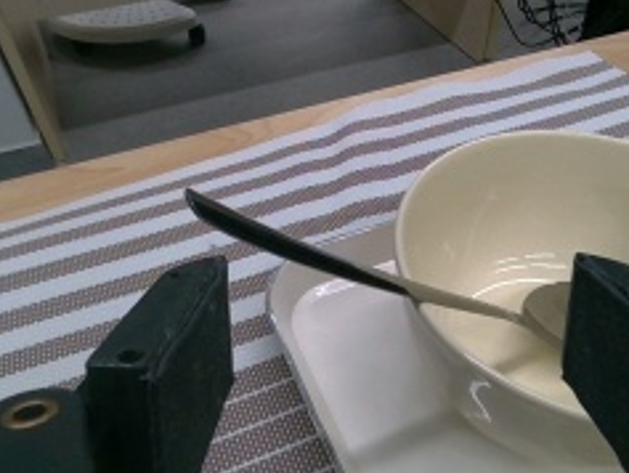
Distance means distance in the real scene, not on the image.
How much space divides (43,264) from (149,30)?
5.087ft

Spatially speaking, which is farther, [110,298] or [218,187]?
[218,187]

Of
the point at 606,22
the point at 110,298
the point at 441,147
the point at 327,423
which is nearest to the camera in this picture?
the point at 327,423

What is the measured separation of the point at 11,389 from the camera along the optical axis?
222mm

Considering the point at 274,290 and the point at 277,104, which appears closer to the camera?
the point at 274,290

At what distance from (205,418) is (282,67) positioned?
1.64 metres

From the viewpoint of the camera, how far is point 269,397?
0.21 meters

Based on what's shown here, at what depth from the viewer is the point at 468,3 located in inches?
64.00

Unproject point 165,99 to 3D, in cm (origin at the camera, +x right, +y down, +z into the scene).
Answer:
(-38.9, -35.8, 155.1)

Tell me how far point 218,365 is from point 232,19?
6.344ft

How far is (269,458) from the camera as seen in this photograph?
0.20 meters

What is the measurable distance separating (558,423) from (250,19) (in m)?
1.90

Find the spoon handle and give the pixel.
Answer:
(309, 253)

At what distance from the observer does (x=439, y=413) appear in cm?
20.4

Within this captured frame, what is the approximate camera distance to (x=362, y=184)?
0.985ft

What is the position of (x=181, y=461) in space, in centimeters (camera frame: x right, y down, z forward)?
(-1.8, 3.0, 7.6)

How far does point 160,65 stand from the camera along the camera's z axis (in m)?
1.68

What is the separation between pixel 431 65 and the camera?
1646 mm
